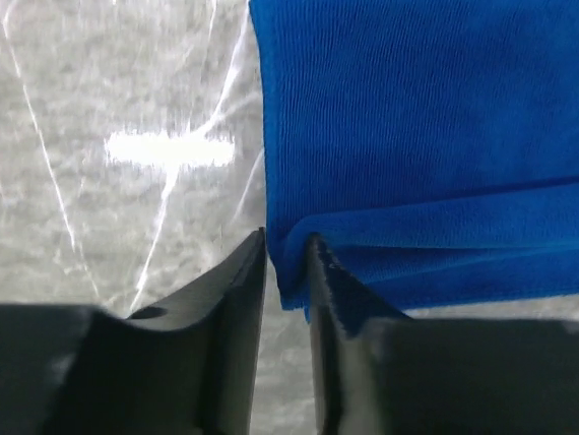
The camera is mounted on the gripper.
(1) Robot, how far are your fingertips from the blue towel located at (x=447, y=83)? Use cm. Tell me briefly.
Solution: 8.1 centimetres, roughly.
